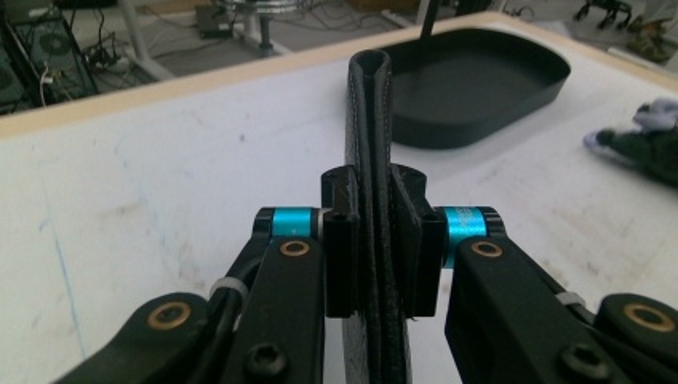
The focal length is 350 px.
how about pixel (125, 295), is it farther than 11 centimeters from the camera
Yes.
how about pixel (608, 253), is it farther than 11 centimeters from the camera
Yes.
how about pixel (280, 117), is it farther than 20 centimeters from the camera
Yes.
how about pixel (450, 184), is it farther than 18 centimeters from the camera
Yes.
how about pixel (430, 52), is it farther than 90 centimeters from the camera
No.
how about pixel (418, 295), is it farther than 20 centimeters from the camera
No.
